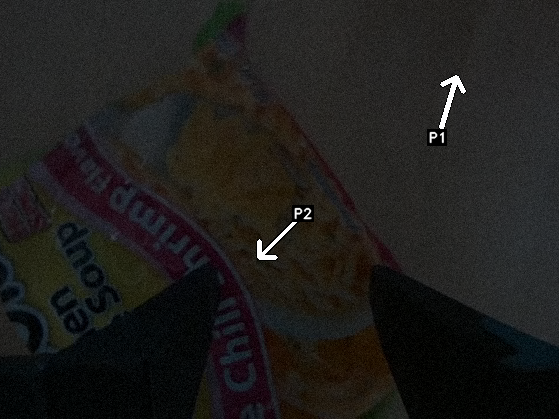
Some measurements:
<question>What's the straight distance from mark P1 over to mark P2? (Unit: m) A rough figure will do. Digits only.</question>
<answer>0.11</answer>
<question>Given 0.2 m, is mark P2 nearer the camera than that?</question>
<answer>Yes</answer>
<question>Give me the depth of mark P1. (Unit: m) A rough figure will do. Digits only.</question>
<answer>0.16</answer>
